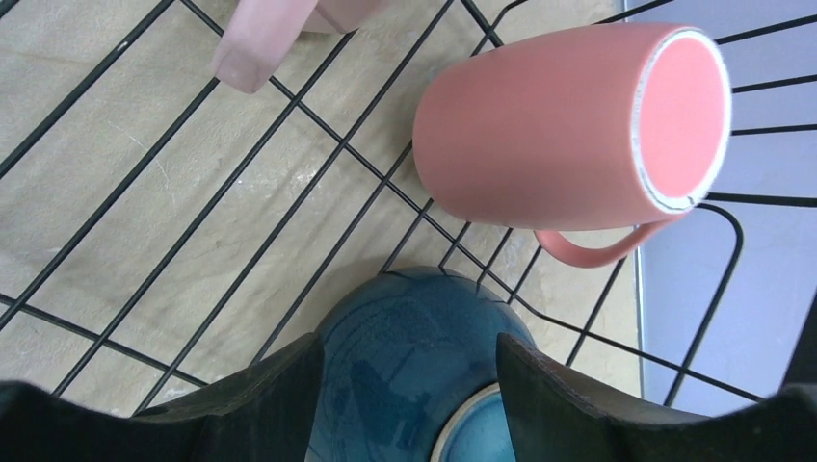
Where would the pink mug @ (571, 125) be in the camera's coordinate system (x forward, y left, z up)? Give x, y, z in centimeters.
[13.0, -4.9, 3.5]

